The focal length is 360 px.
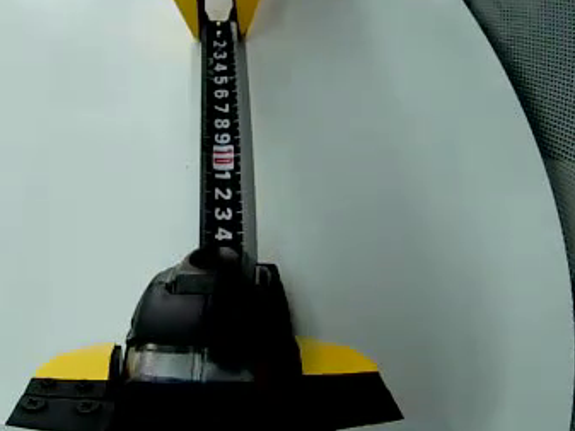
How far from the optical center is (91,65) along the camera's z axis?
211 mm

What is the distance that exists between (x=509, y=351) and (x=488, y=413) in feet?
0.12

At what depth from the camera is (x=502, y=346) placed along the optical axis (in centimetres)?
16.9

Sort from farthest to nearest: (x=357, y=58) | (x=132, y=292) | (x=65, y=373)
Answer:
(x=357, y=58) > (x=132, y=292) > (x=65, y=373)

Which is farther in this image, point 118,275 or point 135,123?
point 135,123

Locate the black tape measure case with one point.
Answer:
(209, 375)

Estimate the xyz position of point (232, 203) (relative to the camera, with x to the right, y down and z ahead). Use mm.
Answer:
(-27, -6, 177)

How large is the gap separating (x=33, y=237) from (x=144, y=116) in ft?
0.32

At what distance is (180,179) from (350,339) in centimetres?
11.9

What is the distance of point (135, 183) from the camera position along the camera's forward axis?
18.4 centimetres

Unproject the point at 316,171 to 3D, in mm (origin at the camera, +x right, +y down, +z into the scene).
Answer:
(16, -23, 194)

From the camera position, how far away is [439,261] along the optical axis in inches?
7.19

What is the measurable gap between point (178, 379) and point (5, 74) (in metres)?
0.27

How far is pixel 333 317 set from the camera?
16.9cm

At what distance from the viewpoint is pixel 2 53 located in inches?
8.37

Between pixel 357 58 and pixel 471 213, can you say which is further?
pixel 357 58

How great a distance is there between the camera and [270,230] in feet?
0.59

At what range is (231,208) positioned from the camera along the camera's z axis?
17.6 cm
